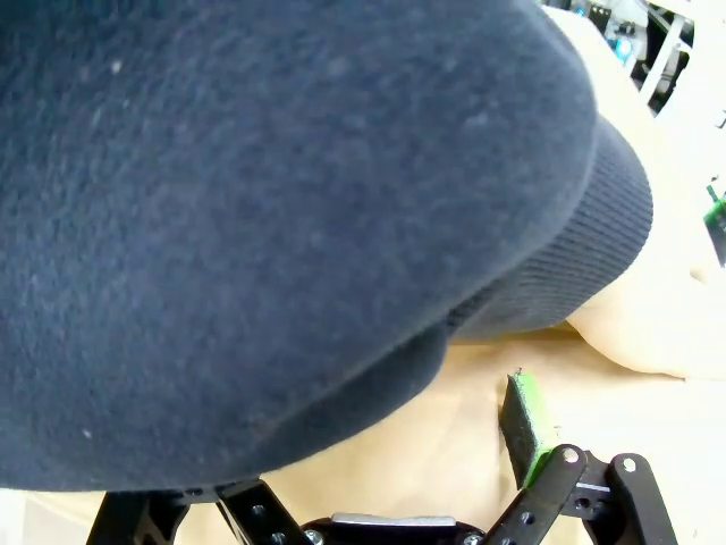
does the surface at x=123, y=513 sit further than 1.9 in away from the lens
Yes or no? yes
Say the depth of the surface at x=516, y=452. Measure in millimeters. 132 mm
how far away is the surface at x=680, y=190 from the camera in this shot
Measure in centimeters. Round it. 34 cm
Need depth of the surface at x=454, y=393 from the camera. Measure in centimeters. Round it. 16 cm
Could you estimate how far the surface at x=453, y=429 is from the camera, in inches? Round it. 6 in
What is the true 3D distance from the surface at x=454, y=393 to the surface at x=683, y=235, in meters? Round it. 0.33 m
